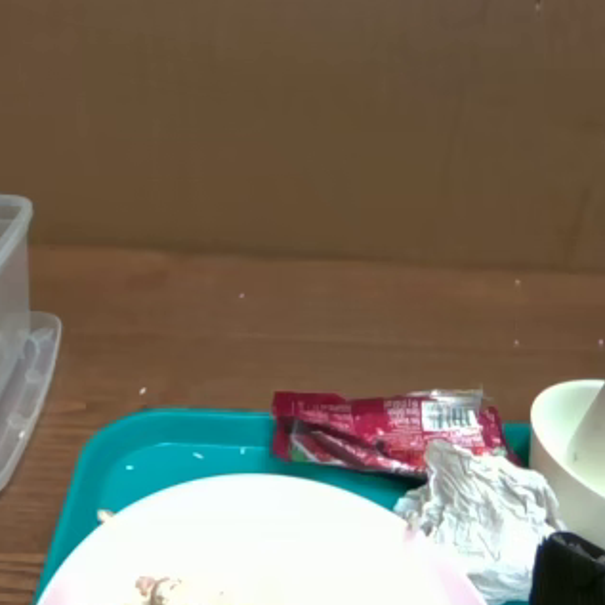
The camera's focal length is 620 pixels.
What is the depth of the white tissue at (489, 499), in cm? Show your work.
Physical size ≈ 5.1 cm
Endpoints: (456, 560), (510, 463)
Apparent size = √((510 - 456)² + (560 - 463)²) = 111 px
Depth = focal length · physical size / apparent size = 620 · 5.1 / 111 = 28.5 cm
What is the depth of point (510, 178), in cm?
57.9
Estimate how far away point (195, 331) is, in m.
0.48
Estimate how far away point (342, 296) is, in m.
0.55
